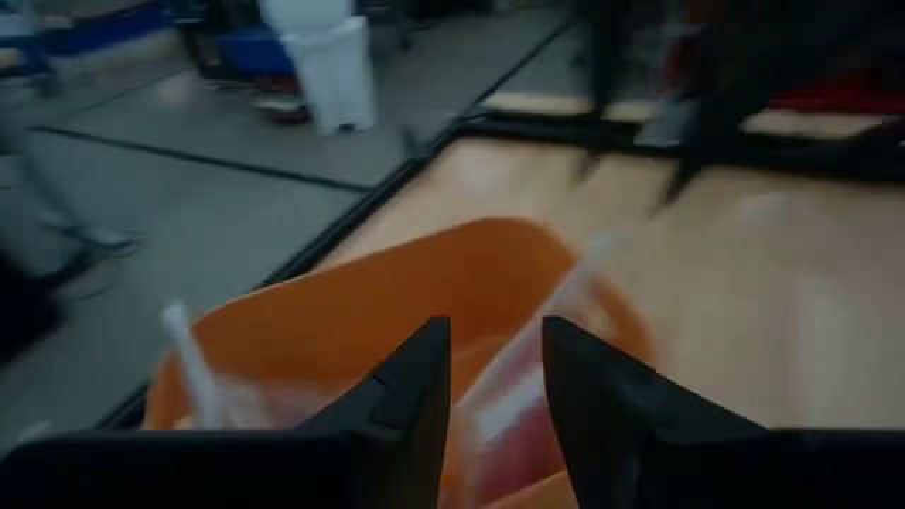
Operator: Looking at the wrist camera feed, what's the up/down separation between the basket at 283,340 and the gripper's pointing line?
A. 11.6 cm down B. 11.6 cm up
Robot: A
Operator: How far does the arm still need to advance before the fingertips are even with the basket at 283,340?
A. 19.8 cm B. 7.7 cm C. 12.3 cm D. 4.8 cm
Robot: A
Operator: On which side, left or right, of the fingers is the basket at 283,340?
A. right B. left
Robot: B
